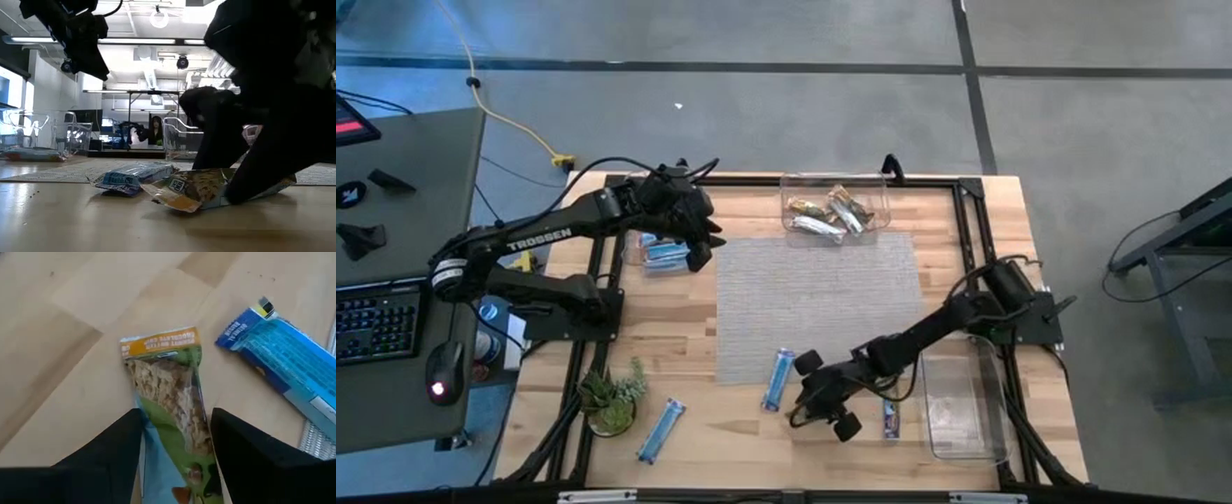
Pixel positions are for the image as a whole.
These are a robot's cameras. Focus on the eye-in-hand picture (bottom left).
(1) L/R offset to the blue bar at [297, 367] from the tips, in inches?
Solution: Right: 2.4 in
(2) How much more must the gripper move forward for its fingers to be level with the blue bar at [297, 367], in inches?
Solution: 0.6 in
